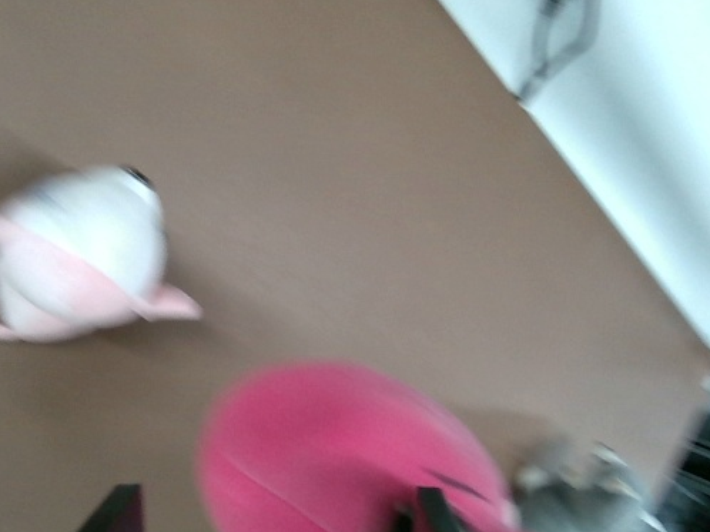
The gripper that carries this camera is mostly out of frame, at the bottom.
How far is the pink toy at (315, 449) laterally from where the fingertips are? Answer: 1.1 cm to the right
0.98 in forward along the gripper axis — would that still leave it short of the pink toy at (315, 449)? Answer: no
